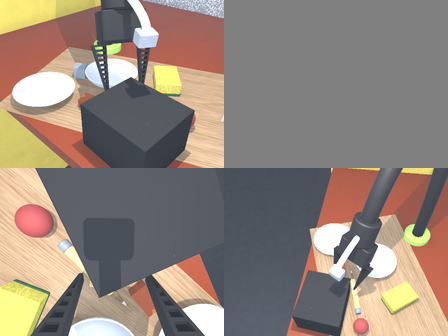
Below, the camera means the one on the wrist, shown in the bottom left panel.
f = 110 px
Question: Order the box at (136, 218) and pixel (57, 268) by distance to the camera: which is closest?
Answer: The box at (136, 218)

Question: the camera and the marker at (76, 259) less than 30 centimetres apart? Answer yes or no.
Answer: Yes

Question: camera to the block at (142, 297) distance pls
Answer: About 17.4 centimetres

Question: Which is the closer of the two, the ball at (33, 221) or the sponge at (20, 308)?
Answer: The ball

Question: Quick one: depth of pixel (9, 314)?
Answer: About 15.5 centimetres

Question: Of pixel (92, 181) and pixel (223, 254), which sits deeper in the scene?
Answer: Pixel (223, 254)

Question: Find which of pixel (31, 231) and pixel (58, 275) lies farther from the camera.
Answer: Pixel (58, 275)

